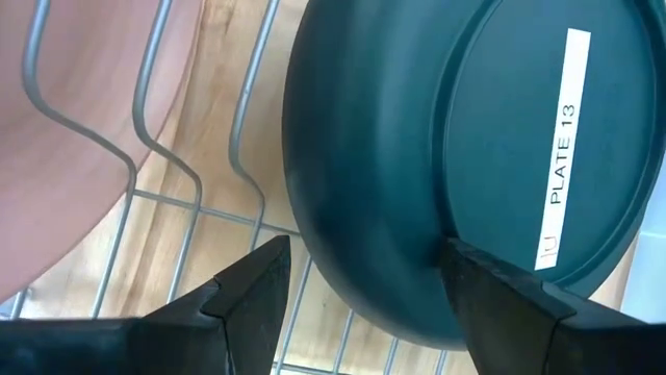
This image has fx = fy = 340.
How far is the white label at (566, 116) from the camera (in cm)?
11.9
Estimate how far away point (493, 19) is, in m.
0.10
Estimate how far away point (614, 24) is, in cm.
11.8
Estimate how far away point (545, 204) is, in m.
0.12
